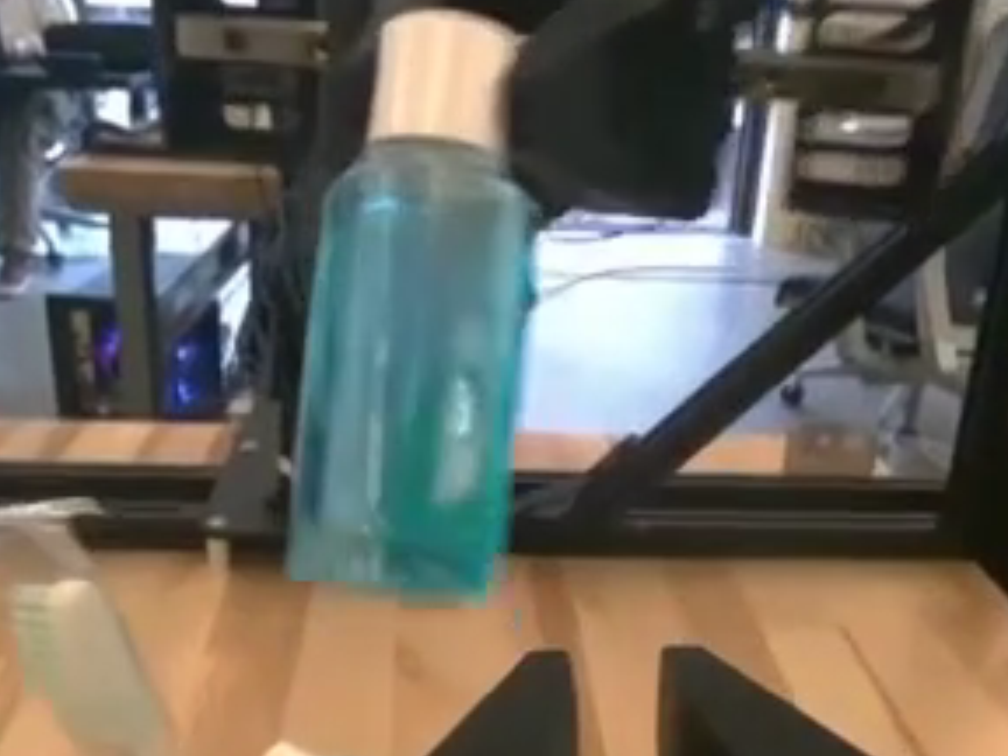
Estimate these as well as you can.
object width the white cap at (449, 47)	2 centimeters.
